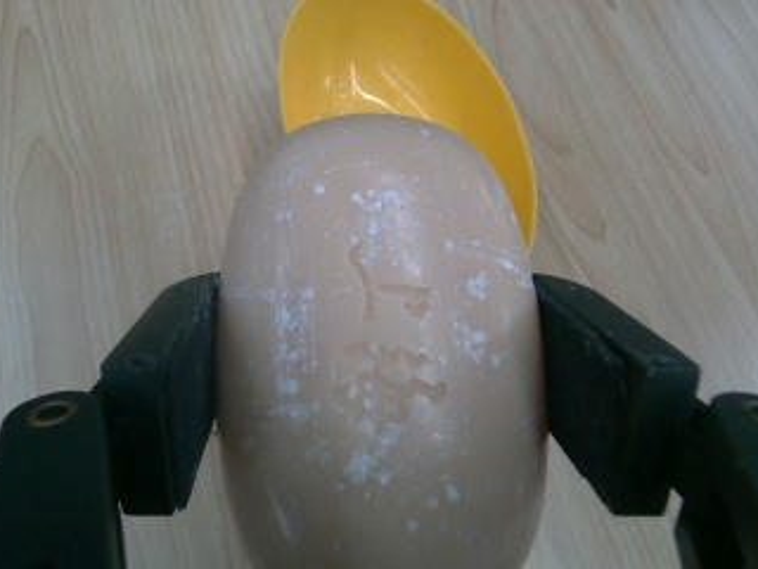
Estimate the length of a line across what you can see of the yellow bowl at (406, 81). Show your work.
True size ≈ 8.8 cm
Edges: (285, 32), (526, 144)
Size in pixels = sqrt((526 - 285)^2 + (144 - 32)^2) = 266 px
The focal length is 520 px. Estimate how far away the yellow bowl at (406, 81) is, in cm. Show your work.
Depth = focal length * true size / size in pixels = 520 * 8.8 / 266 = 17.2 cm
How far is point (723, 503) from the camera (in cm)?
5.9
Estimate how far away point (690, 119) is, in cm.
24.2
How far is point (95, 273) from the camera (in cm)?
19.8
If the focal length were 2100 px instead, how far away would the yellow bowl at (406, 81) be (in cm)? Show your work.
Depth = focal length * true size / size in pixels = 2100 * 8.8 / 266 = 69.5 cm
